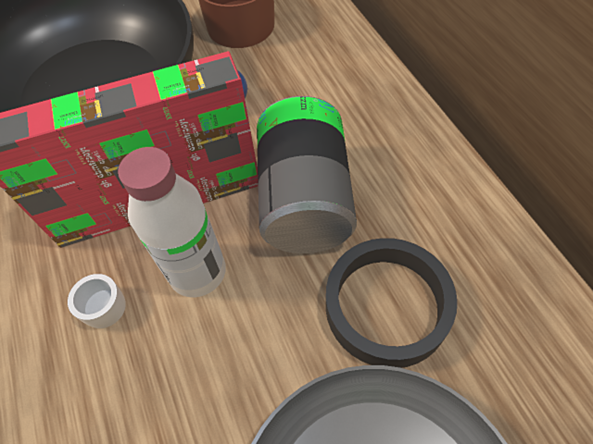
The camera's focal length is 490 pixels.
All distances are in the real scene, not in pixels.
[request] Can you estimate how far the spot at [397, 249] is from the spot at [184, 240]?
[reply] About 16.0 centimetres
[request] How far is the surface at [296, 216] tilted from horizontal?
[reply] About 89°
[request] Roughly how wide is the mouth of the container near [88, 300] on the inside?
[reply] About 2.8 centimetres
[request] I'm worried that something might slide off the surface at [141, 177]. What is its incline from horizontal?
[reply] About 0°
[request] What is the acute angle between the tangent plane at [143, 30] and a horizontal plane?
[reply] About 33°
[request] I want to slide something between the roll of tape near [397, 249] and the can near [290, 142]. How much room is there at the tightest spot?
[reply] About 0.8 centimetres
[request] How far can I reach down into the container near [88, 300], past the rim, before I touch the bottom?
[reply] About 2.0 centimetres
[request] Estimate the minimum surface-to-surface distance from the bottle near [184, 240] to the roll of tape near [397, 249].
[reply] About 8.4 centimetres
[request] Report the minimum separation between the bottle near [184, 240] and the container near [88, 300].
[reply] About 3.5 centimetres
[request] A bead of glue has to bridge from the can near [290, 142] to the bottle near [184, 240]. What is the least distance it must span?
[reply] About 3.3 centimetres
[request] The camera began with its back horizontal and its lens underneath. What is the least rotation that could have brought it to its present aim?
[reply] About 31°
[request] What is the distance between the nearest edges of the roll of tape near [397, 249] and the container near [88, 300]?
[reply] About 15.6 centimetres
